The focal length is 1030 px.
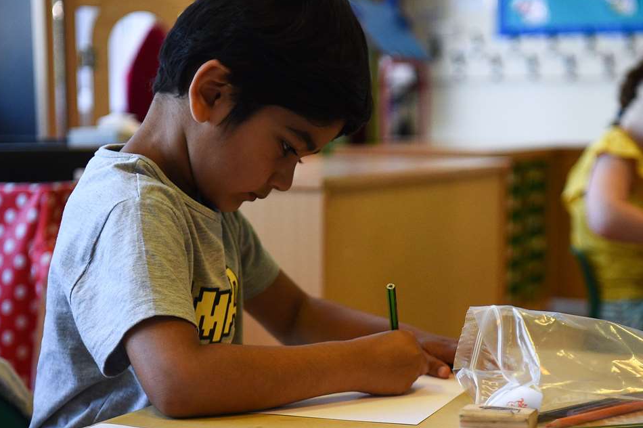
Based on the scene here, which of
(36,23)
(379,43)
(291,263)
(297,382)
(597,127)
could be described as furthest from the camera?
(597,127)

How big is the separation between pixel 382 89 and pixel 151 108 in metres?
4.14

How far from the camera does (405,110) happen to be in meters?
5.45

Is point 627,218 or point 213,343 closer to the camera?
point 213,343

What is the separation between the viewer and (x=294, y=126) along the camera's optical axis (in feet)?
3.34

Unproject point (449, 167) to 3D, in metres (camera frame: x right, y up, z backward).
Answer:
(0.32, 0.12, -2.60)

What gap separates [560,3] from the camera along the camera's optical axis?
5204mm

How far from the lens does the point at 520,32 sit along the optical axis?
17.4ft

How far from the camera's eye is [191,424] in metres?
0.83

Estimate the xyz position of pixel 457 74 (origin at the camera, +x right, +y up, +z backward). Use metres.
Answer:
(0.73, 0.74, -5.49)

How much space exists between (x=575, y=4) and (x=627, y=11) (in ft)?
0.86

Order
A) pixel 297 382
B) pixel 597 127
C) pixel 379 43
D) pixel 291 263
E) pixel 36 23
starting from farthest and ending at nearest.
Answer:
1. pixel 597 127
2. pixel 379 43
3. pixel 36 23
4. pixel 291 263
5. pixel 297 382

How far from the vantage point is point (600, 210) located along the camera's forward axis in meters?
2.32

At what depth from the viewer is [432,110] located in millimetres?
5585

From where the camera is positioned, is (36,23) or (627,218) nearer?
(627,218)

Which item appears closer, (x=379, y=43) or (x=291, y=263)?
(x=291, y=263)

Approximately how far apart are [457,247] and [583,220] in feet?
1.12

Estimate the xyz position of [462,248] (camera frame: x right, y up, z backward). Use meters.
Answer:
(0.37, -0.09, -2.67)

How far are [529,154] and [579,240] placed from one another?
1.69 m

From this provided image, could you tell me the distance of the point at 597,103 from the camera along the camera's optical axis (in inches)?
203

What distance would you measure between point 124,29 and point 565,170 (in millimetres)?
1948

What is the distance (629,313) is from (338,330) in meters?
1.28

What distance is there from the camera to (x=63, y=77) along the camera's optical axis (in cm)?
287
